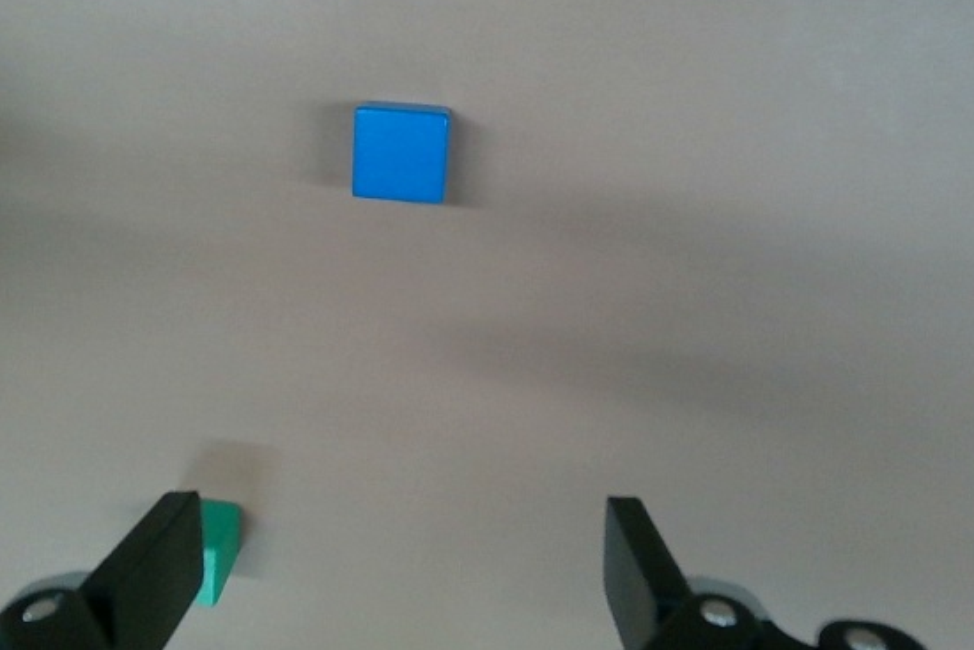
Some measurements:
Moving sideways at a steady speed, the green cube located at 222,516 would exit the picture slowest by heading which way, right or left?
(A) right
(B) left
A
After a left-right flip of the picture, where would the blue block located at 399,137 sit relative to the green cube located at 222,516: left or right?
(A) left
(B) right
A
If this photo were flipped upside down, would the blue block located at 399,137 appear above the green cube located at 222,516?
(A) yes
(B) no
B
